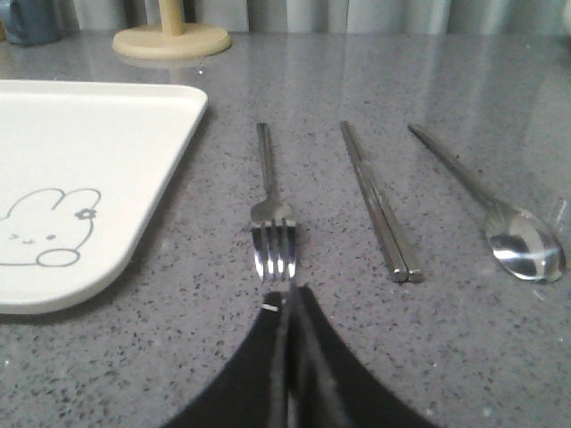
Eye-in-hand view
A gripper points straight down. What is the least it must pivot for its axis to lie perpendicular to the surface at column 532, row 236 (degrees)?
20°

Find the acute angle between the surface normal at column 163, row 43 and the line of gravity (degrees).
3°

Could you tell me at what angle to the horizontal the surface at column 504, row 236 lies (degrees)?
37°

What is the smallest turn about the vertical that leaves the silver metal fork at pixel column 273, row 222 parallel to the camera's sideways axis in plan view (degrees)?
87°

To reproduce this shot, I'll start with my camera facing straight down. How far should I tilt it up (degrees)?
55°

